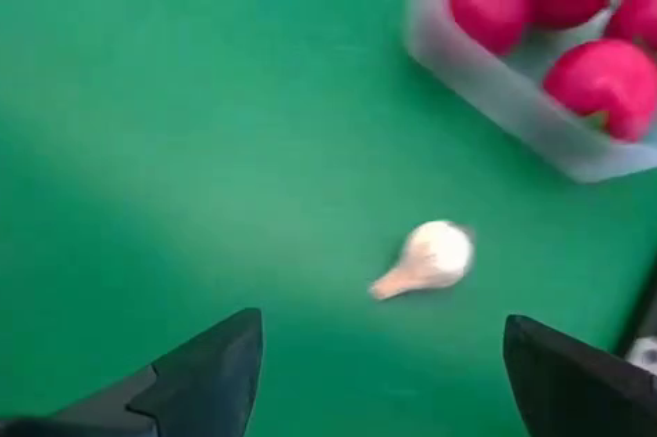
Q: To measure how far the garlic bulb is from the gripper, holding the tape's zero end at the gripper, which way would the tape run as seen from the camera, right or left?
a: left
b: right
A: b
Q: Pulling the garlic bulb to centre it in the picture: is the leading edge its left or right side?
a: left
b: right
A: a
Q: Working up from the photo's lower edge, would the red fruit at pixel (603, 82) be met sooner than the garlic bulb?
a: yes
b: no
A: b
